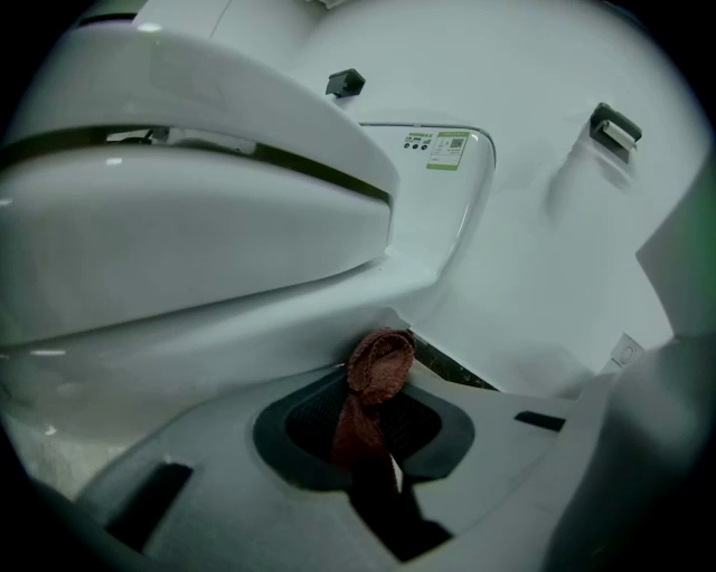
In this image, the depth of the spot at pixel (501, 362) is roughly 0.440 m.
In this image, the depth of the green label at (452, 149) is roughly 0.182 m.
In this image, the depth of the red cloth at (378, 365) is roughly 0.093 m.
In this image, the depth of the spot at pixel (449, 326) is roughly 0.544 m.
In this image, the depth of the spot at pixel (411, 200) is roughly 0.222 m.
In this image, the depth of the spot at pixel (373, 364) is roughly 0.093 m.
